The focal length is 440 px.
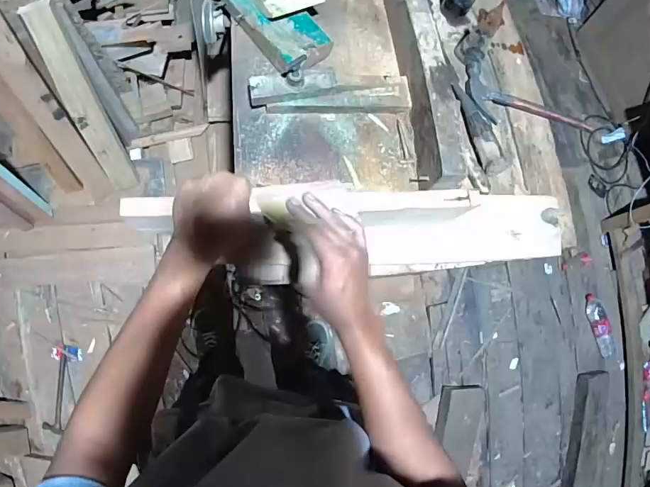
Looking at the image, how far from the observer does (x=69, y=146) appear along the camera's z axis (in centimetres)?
105.4

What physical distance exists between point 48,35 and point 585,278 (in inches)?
79.24

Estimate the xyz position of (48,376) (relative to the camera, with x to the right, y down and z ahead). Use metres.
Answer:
(-0.949, 0.515, 1.282)

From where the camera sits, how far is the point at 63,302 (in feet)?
4.288

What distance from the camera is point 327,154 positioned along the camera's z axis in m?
0.693

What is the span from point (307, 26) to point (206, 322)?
38.73 inches

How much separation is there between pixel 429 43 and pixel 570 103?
4.875 feet

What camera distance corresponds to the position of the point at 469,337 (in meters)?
1.516

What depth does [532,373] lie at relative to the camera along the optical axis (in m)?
1.529

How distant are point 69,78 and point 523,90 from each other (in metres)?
1.028

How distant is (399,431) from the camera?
1.491 feet

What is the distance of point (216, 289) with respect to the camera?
4.555 ft

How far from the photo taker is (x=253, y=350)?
4.569 feet

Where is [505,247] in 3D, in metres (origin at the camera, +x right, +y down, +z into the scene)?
(0.305, 0.015, 0.690)

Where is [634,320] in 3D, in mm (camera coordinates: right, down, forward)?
(1395, 395, 1572)

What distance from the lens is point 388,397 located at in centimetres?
47.3
